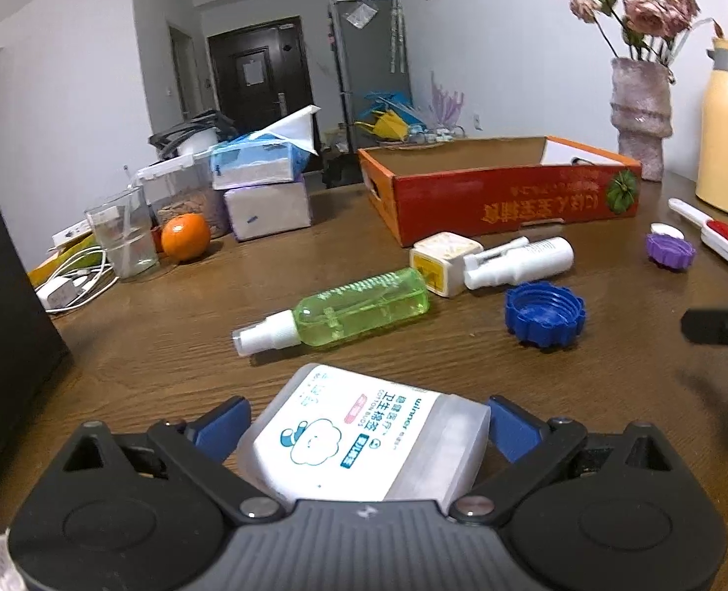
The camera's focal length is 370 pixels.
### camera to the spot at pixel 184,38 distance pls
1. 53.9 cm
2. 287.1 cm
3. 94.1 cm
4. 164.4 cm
2

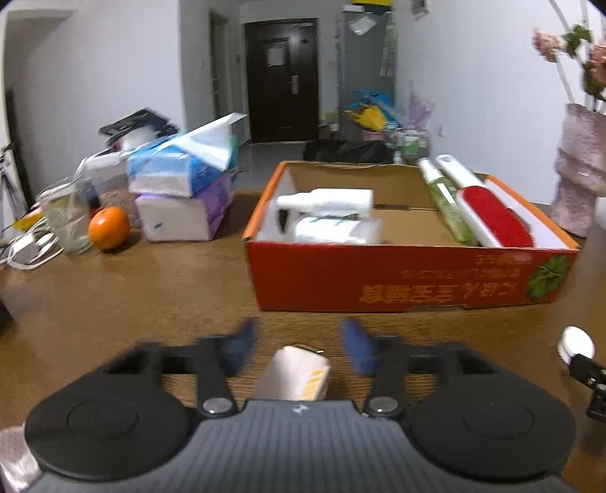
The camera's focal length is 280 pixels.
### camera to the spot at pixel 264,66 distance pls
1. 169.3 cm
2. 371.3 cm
2

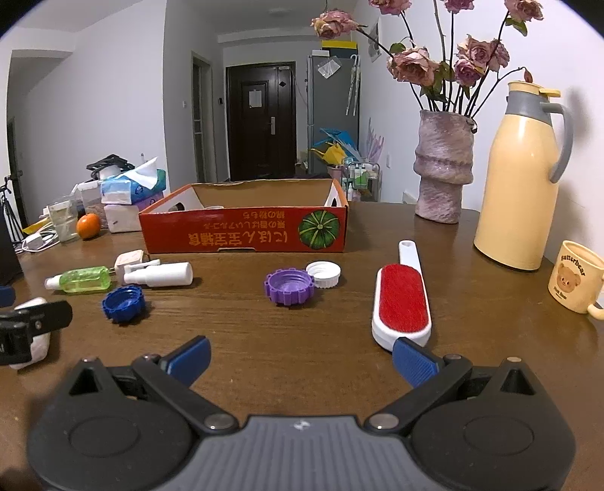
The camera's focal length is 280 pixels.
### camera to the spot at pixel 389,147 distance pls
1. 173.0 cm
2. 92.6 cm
1

